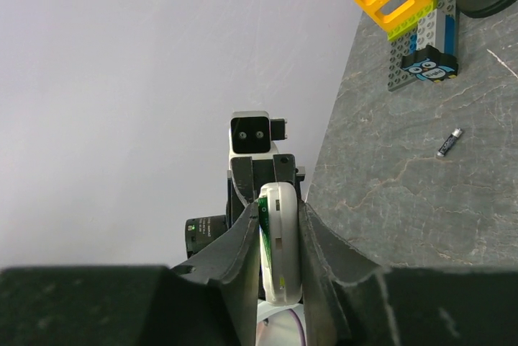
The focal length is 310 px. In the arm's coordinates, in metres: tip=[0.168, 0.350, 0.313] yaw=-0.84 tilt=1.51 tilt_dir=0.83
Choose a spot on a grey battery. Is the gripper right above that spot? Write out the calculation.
Grey battery: pixel (455, 135)
Where the gripper would land: right of the image
Gap right in the image ~ -0.056 m
Gap up in the image ~ 0.195 m
Image right, in the arm's axes = (cos(yaw), sin(yaw)) = (cos(-0.84), sin(-0.84)) = (0.667, -0.745)
Image up, in the arm's axes = (-sin(yaw), cos(yaw)) = (0.745, 0.667)
Move = gap right * image right + gap up * image up = -0.056 * (0.667, -0.745) + 0.195 * (0.745, 0.667) = (0.108, 0.172) m
New position = tip + move = (0.168, 0.350) + (0.108, 0.172) = (0.276, 0.522) m
Length of the move = sqrt(0.108**2 + 0.172**2) = 0.203 m
Lined up (within 0.02 m)? 0.203 >= 0.02, so no
